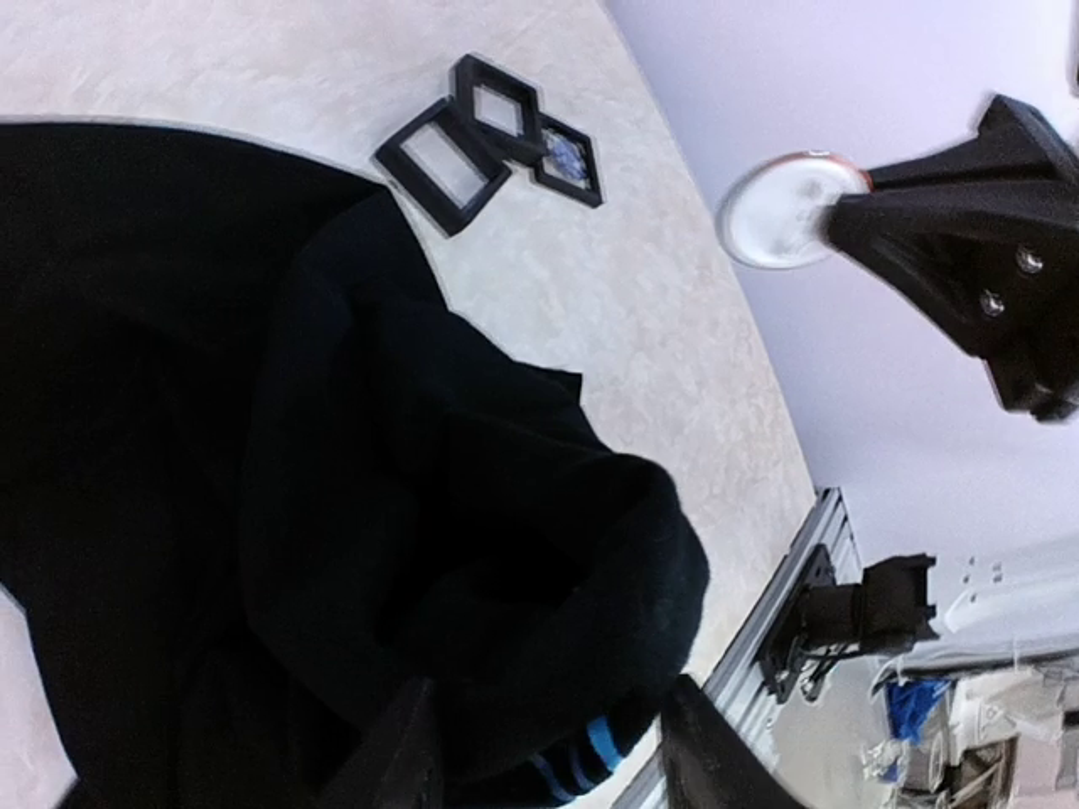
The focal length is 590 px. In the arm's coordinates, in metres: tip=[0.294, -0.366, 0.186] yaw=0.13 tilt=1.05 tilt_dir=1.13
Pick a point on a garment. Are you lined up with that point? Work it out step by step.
Garment: pixel (290, 498)
Going straight down, the gripper lands at: (534, 703)
Offset right in the picture ≈ -0.007 m
Offset up in the picture ≈ 0.052 m
Picture right, in the arm's axes = (cos(yaw), sin(yaw)) = (cos(0.13), sin(0.13)) = (0.992, 0.130)
Picture up, in the arm's axes = (-sin(yaw), cos(yaw)) = (-0.130, 0.992)
Move = offset right * picture right + offset up * picture up = -0.007 * (0.992, 0.130) + 0.052 * (-0.130, 0.992) = (-0.014, 0.051) m
Target = tip + move = (0.294, -0.366) + (-0.014, 0.051) = (0.280, -0.315) m
Distance to move = sqrt((-0.014)^2 + 0.051^2) = 0.053 m
Lined up (within 0.02 m)? 0.053 >= 0.02, so no
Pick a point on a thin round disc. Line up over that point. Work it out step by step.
Thin round disc: pixel (769, 223)
Going straight down, the gripper lands at: (534, 703)
Offset right in the picture ≈ 0.050 m
Offset up in the picture ≈ 0.110 m
Picture right, in the arm's axes = (cos(yaw), sin(yaw)) = (cos(0.13), sin(0.13)) = (0.992, 0.130)
Picture up, in the arm's axes = (-sin(yaw), cos(yaw)) = (-0.130, 0.992)
Move = offset right * picture right + offset up * picture up = 0.050 * (0.992, 0.130) + 0.110 * (-0.130, 0.992) = (0.035, 0.116) m
Target = tip + move = (0.294, -0.366) + (0.035, 0.116) = (0.329, -0.250) m
Distance to move = sqrt(0.035^2 + 0.116^2) = 0.121 m
Lined up before moving (within 0.02 m)? 0.121 >= 0.02, so no
